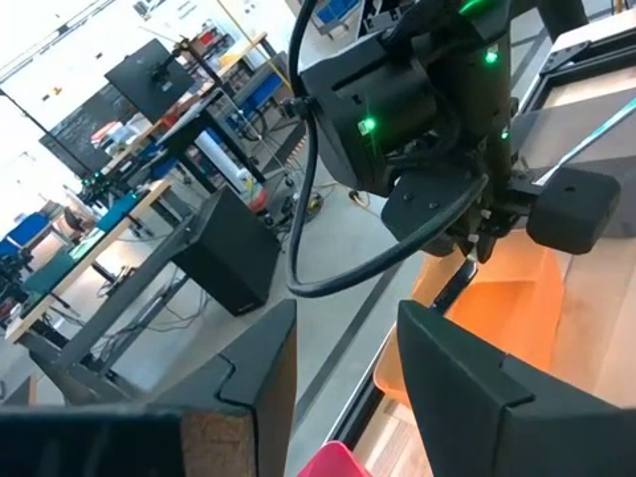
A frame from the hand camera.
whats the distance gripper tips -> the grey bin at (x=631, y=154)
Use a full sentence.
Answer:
The distance separating the grey bin at (x=631, y=154) from the fingertips is 400 millimetres.
